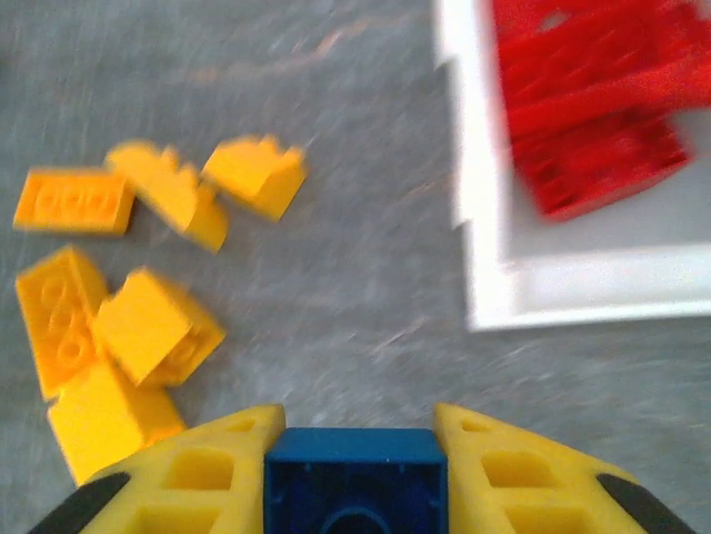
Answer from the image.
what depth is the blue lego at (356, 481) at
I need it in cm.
7.4 cm.
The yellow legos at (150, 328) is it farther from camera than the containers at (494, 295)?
Yes.
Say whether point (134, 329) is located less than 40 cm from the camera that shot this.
Yes.
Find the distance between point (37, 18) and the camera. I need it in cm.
29.5 cm.
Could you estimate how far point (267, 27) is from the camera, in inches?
10.1 in.
